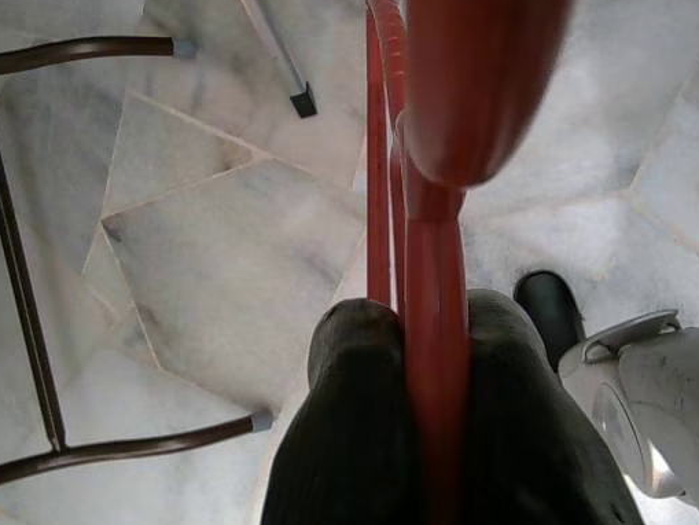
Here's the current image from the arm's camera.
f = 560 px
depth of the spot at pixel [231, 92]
Close to 69.1 centimeters.
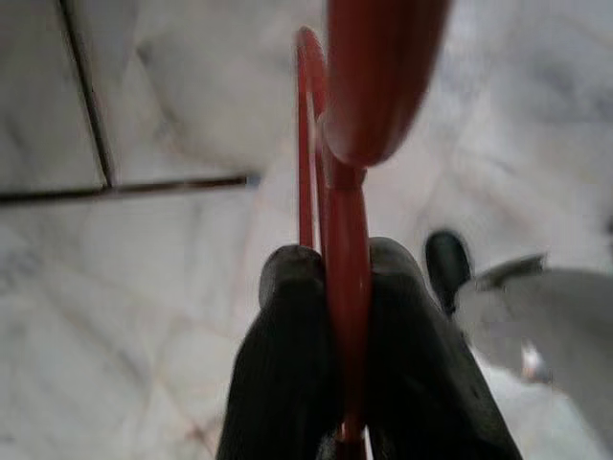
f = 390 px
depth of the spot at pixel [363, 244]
Close to 7.2 centimeters.
